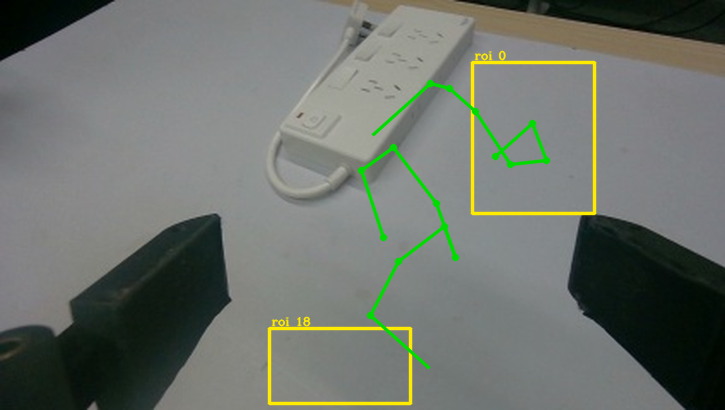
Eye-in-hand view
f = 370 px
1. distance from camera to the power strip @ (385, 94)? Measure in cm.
30.8
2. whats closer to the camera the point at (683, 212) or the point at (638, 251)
point at (638, 251)
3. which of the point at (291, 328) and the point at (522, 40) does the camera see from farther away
point at (522, 40)
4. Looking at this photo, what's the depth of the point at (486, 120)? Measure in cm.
31.2
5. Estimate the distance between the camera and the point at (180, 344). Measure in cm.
7.3
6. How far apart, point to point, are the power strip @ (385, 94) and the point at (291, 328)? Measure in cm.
19.6
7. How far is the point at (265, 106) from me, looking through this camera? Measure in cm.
35.5
